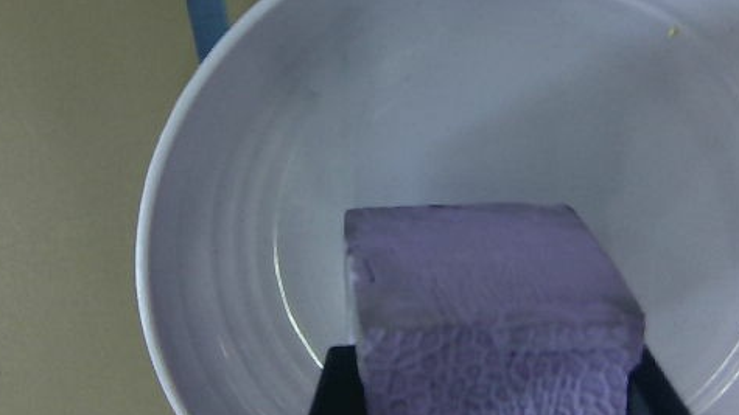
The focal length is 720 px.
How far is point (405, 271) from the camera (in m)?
0.150
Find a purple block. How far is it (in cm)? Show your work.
Position in the image: (498, 347)
Endpoints: (358, 350), (641, 350)
Size in the image = 641 - 358 = 283 px
Actual size ~ 5.2 cm
Depth = focal length * actual size / size in the image = 720 * 5.2 / 283 = 13.2 cm
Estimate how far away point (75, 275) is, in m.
0.211
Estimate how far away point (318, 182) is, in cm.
19.9
